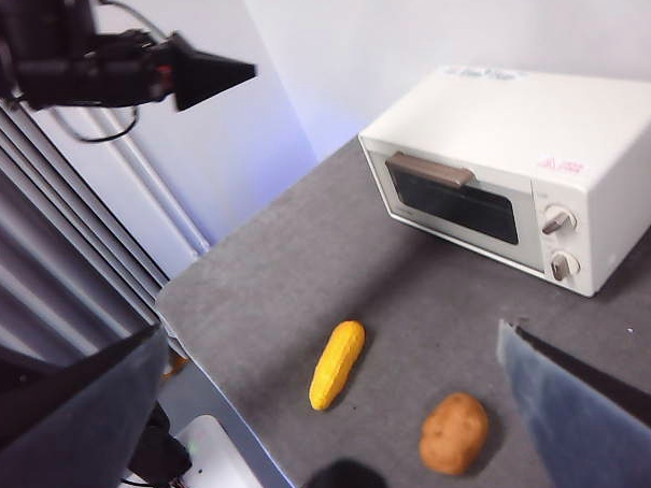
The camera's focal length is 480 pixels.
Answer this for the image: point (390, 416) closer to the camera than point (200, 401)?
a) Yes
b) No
b)
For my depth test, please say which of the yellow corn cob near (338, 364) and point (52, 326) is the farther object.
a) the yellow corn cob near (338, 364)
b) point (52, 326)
b)
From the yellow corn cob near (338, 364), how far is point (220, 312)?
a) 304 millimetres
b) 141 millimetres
a)
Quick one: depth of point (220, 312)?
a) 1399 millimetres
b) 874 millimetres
b)
